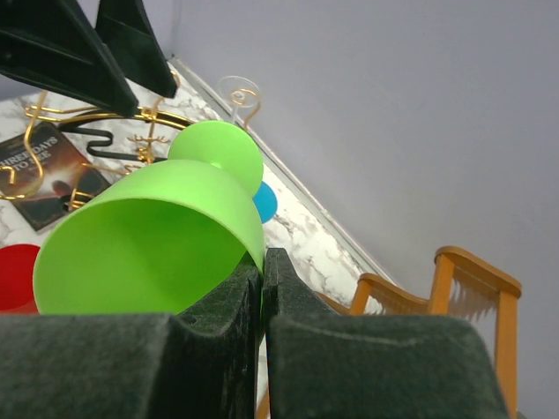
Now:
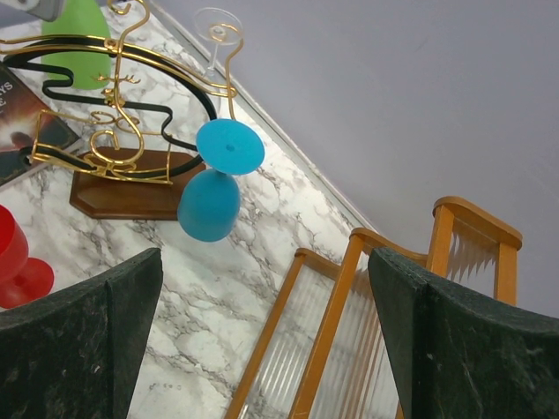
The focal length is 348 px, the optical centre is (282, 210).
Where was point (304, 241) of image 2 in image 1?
[316, 284]
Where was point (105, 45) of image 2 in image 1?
[142, 113]
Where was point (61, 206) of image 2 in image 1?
hidden
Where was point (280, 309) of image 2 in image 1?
hidden
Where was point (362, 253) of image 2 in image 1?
[370, 297]
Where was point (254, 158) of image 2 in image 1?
[268, 209]
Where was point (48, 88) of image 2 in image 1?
[91, 147]
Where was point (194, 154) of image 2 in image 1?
hidden
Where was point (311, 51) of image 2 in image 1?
[322, 108]
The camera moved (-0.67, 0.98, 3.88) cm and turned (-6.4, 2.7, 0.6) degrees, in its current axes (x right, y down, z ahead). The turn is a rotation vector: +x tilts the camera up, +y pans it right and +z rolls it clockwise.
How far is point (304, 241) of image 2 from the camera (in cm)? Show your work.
Match in image 1: (316, 284)
Lens distortion: small
Without the rotation = (316, 284) rotated by (6.4, -2.7, -0.6) degrees = (300, 244)
Shift in x = 300 - 304 = -4 px, too small to triangulate
Depth: about 65.9 cm
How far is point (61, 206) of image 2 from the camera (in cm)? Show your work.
Match in image 1: hidden, so can't triangulate
Depth: about 54.7 cm
